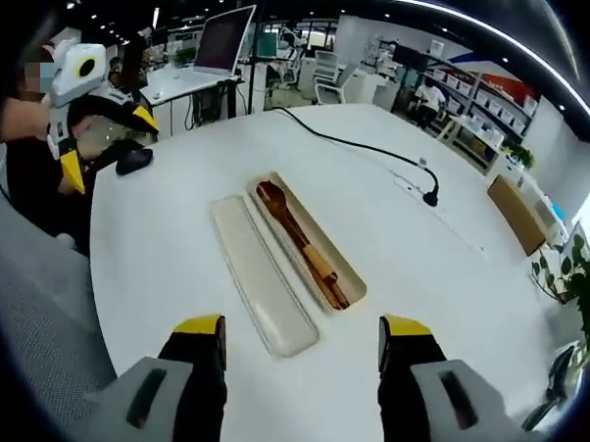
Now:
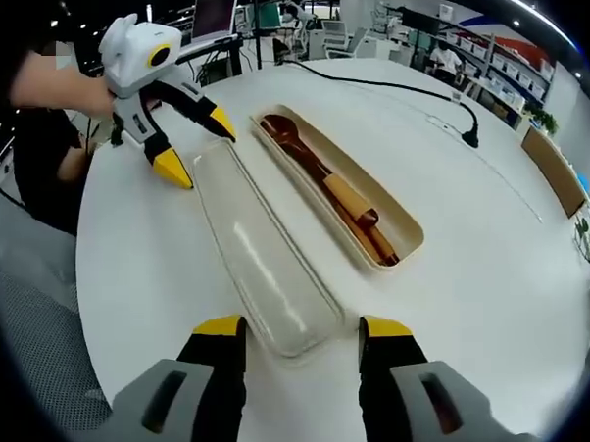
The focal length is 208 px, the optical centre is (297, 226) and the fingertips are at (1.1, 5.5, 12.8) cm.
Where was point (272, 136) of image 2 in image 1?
[265, 203]
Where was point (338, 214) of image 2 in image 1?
[311, 273]
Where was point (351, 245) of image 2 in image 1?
[317, 295]
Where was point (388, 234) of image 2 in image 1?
[344, 288]
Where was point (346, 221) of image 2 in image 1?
[316, 278]
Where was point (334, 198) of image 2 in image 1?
[309, 262]
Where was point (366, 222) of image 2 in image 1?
[329, 280]
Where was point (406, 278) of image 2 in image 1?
[354, 317]
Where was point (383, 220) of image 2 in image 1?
[341, 278]
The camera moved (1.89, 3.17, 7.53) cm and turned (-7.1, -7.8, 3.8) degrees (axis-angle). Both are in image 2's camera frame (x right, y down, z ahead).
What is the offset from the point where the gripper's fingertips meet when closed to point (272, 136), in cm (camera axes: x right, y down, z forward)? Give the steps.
In image 1: (265, 203)
Lens distortion: too large to triangulate
Estimated depth ≈ 20.3 cm
Right of the camera ≈ -2.6 cm
Down from the camera ≈ -9.4 cm
Offset = (right, down, depth) − fingertips = (-2.6, -9.4, 20.3) − (1.1, 5.5, 12.8) = (-3.7, -14.9, 7.5) cm
Between the fingers? no
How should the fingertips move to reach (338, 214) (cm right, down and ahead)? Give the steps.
In image 1: (311, 273)
Lens distortion: too large to triangulate
Estimated depth ≈ 15.1 cm
Right of the camera = (x − centre x) × depth / focal length = (338 − 297) × 15.1 / 208 = 3.0 cm
Down from the camera = (y − centre y) × depth / focal length = (214 − 226) × 15.1 / 208 = -0.9 cm
Offset = (right, down, depth) − fingertips = (3.0, -0.9, 15.1) − (1.1, 5.5, 12.8) = (1.9, -6.4, 2.3) cm
Between the fingers? no
